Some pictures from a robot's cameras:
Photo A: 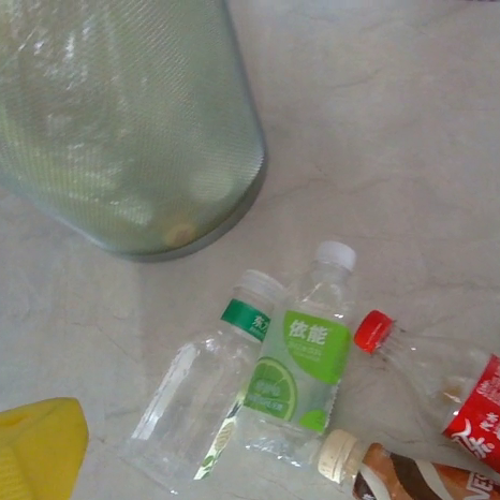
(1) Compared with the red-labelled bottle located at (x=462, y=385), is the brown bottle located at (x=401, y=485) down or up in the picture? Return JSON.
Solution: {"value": "down"}
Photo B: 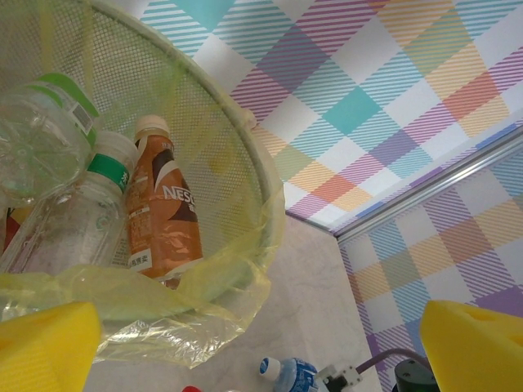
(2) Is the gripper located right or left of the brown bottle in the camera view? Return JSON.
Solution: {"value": "right"}
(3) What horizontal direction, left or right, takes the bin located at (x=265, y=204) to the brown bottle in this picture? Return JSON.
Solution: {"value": "left"}
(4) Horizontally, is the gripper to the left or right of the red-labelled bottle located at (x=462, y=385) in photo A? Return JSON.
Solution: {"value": "left"}
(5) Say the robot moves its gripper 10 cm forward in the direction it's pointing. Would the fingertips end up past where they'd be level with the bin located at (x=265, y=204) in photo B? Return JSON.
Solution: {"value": false}
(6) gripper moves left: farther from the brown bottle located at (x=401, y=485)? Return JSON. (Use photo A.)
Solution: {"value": true}
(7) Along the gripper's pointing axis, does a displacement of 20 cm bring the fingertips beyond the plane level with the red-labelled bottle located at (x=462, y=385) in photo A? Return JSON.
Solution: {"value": true}
